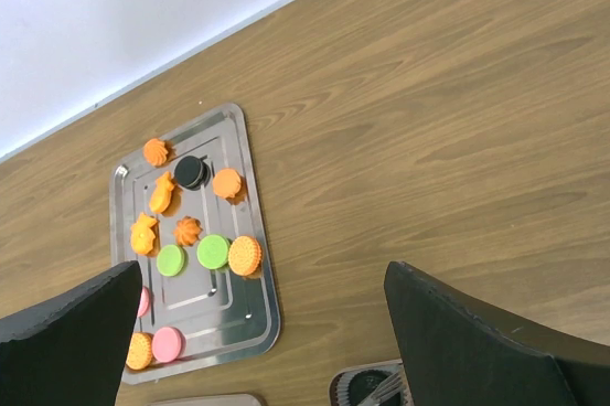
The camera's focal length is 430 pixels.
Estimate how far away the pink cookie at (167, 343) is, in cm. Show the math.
Physical size ≈ 4.4 cm
Edge pixels: (167, 327), (167, 362)
Size in the image = 362 - 327 = 35 px
Distance from the camera = focal length × physical size / size in the image = 430 × 4.4 / 35 = 54.1 cm
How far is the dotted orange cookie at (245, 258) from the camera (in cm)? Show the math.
Physical size ≈ 4.6 cm
Edge pixels: (245, 236), (245, 275)
Size in the image = 275 - 236 = 39 px
Distance from the camera = focal length × physical size / size in the image = 430 × 4.6 / 39 = 50.7 cm
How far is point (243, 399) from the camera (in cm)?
48.6
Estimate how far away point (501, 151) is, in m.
0.419
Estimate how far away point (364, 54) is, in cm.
52.9
